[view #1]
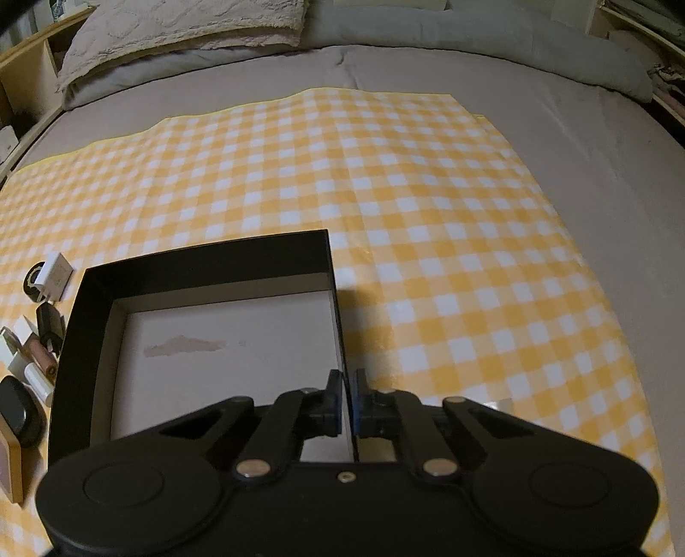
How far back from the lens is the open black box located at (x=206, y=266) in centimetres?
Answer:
20.9cm
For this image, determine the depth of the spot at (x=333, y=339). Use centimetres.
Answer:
23.2cm
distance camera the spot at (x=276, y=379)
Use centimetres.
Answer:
21.5cm
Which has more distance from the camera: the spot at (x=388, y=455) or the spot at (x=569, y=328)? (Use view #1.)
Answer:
the spot at (x=569, y=328)
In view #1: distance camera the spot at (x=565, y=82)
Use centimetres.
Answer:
62.6cm
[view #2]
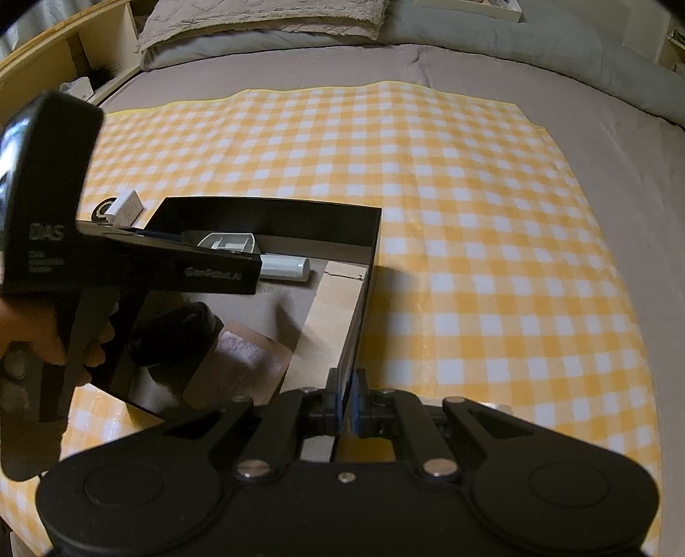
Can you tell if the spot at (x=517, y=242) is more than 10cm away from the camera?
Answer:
yep
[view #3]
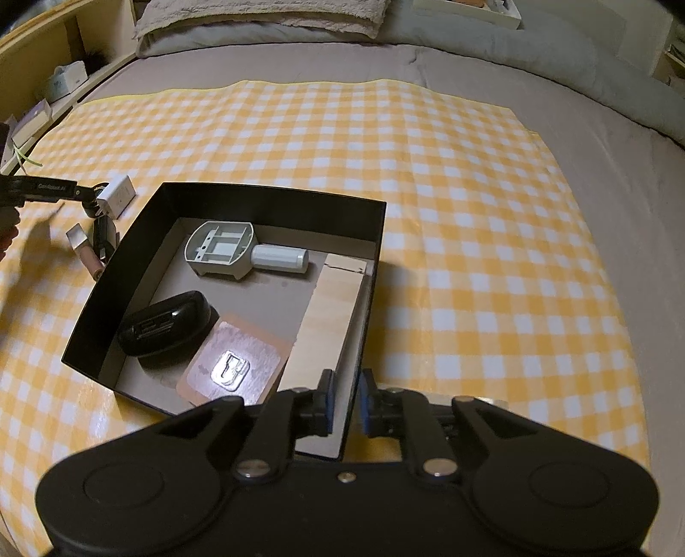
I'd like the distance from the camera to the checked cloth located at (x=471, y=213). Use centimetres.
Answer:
31.7cm
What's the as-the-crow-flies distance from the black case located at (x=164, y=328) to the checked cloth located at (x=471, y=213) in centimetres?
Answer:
30.8cm
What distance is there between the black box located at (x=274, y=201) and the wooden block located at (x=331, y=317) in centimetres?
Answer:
10.3cm
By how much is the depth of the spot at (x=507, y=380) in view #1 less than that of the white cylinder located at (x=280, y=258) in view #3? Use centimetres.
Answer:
3.5cm
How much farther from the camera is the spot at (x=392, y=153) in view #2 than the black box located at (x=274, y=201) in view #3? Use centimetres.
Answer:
12.3cm
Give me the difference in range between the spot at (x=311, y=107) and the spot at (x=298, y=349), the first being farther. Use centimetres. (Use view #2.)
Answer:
22.0cm
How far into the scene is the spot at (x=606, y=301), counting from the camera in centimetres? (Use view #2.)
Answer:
25.2cm
